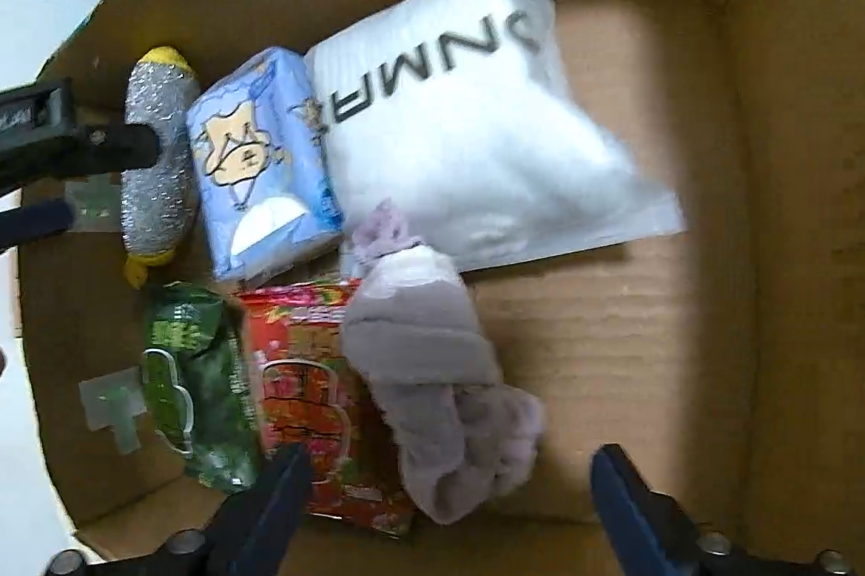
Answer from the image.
With the red packet as the reference, the sponge lies to the left in the picture.
Toward the sponge, the mauve rolled cloth seen at (438, 390) must move in the image in this vertical direction: up.
If the sponge were picked up and set down at the mauve rolled cloth seen at (438, 390), it would have traveled across the image to the right.
toward the sponge, the camera-relative depth direction for the mauve rolled cloth seen at (438, 390): farther
